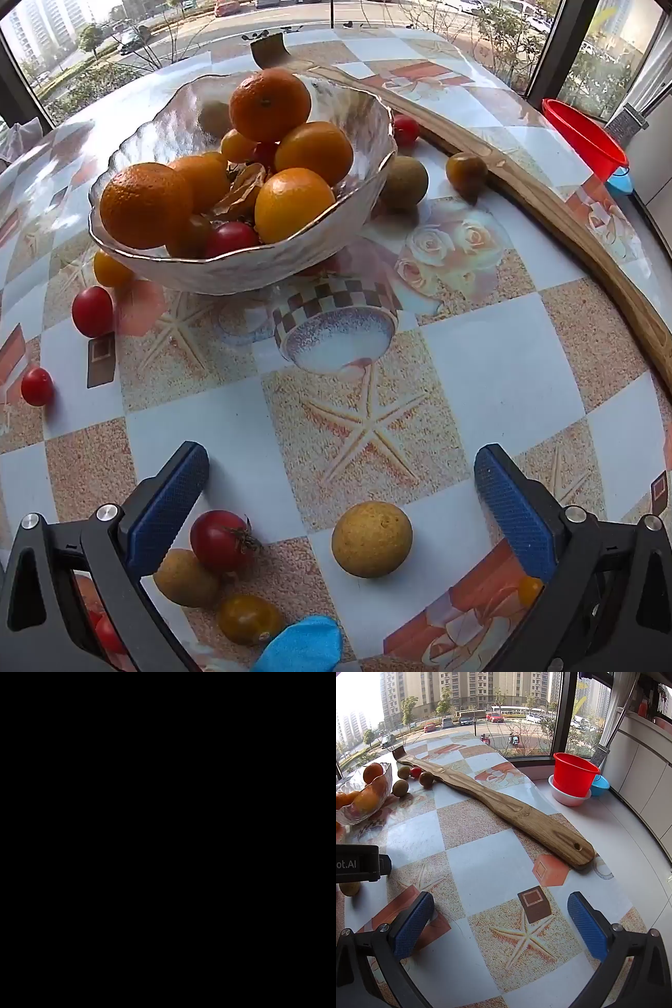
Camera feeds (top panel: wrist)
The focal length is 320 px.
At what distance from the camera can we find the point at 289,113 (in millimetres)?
116

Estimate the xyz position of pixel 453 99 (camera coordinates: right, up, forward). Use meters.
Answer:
(0.090, 0.185, 0.185)

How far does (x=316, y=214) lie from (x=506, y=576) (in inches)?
6.38

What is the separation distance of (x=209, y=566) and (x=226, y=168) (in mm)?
167

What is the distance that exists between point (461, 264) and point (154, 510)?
0.488 feet

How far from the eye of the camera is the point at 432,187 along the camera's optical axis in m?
0.15

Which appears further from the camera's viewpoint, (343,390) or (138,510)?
(343,390)

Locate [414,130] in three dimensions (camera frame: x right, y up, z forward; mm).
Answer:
(45, 120, 154)

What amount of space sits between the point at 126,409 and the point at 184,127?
0.474ft

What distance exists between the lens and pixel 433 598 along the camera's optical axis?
8.8 centimetres

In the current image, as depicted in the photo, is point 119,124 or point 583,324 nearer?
point 583,324

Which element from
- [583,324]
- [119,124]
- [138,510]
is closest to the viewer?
[138,510]

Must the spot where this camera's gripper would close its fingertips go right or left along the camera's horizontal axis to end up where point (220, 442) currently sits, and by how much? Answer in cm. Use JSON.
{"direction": "left", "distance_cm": 4.6}

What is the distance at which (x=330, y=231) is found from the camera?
96mm

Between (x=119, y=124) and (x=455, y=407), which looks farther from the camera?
(x=119, y=124)

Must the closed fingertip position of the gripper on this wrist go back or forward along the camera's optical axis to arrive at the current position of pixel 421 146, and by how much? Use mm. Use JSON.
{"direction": "forward", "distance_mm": 36}

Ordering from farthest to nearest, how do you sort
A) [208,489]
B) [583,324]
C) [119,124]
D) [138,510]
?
[119,124] → [583,324] → [208,489] → [138,510]

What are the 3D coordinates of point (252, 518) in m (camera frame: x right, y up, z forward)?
(-0.031, -0.067, 0.102)

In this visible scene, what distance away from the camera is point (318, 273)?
134 millimetres

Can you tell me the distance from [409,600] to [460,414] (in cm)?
7.8

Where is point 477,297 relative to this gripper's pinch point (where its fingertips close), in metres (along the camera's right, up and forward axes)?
(0.061, 0.059, 0.001)

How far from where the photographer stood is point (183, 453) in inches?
3.74

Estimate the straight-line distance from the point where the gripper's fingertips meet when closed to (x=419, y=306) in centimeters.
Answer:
6.3

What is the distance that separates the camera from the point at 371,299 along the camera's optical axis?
0.13 metres

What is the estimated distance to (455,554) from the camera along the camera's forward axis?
0.311ft

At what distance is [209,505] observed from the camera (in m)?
0.10

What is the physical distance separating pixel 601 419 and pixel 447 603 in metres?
0.11
